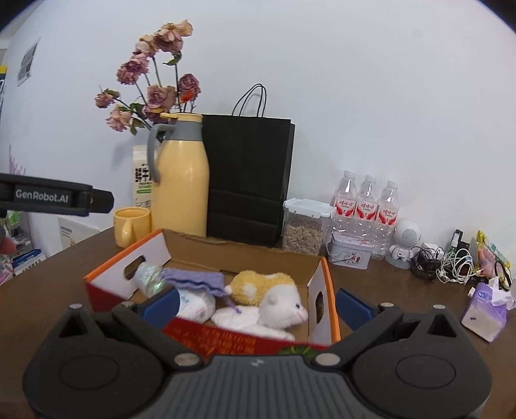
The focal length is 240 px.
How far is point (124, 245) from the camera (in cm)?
46.3
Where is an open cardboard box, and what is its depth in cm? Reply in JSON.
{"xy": [317, 290], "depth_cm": 38.1}
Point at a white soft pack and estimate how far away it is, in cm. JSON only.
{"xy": [196, 304], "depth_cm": 30.2}
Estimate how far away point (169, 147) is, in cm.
47.2
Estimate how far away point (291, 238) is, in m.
0.586
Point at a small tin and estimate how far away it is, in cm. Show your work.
Position in the image: (350, 254)
Edge pixels: (344, 266), (352, 236)
Size in pixels = √((352 - 344)² + (266 - 236)²) = 31 px
Physical size ≈ 7.5 cm
Depth = focal length · physical size / size in pixels = 240 · 7.5 / 31 = 58.1 cm
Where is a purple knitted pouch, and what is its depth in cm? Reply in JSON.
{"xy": [196, 280], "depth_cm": 32.1}
